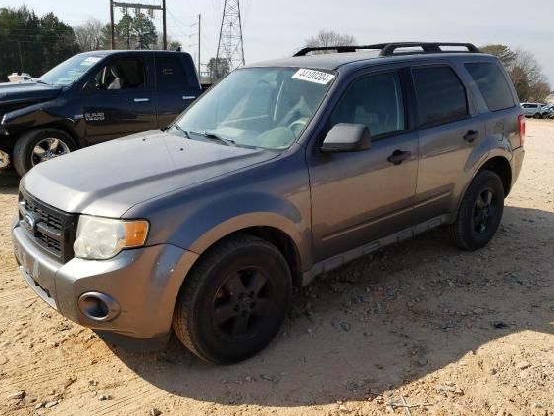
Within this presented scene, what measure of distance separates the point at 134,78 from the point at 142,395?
593 centimetres

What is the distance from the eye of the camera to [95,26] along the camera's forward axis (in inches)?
2677

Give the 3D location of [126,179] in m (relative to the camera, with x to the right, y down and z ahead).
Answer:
(-0.84, -0.16, 2.86)

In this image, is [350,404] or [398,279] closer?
[350,404]

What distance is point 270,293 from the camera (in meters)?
3.10

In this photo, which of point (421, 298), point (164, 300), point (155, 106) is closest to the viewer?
point (164, 300)

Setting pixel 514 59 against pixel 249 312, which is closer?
pixel 249 312

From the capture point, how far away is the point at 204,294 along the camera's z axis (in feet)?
9.07

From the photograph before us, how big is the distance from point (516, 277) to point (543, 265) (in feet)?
1.55

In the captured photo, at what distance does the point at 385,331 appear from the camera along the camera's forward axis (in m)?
3.45

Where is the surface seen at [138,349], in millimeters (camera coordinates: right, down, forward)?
(-751, 770, 2761)

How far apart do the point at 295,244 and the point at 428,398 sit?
1164mm

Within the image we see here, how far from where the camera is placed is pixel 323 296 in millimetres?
3952

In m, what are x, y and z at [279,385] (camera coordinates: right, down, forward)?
(0.02, 1.00, 2.87)

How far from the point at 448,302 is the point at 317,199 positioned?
1.45 meters

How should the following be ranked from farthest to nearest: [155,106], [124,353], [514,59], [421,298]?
[514,59] → [155,106] → [421,298] → [124,353]

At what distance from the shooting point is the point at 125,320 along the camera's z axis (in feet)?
8.60

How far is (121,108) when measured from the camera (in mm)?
7464

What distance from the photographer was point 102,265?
255cm

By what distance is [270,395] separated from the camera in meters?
2.78

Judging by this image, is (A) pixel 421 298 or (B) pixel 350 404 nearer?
(B) pixel 350 404

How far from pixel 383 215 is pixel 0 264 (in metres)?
3.29

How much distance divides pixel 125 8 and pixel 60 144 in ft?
103
